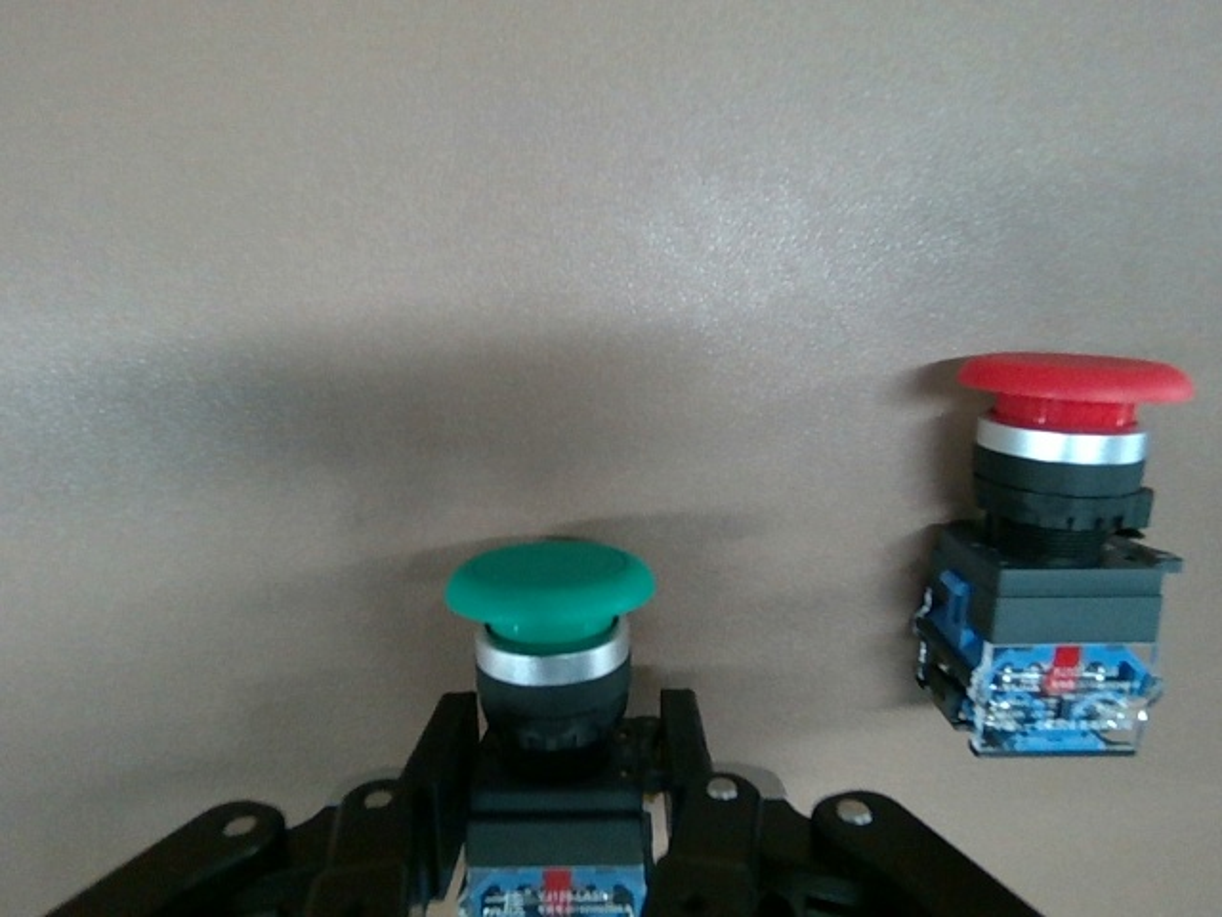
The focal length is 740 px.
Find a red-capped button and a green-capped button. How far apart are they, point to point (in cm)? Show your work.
Red-capped button: at (1072, 392), depth ≈ 12.8 cm
Green-capped button: at (545, 593), depth ≈ 12.9 cm
Offset in the image plane ≈ 9.9 cm
Depth offset = 12.9 - 12.8 = 0.1 cm
Straight-line distance = √(offset in the image plane² + depth offset²) = √(9.9² + 0.1²) = 9.9 cm
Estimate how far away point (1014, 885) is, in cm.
17.9
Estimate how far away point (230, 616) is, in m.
0.16
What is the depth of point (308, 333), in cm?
15.1
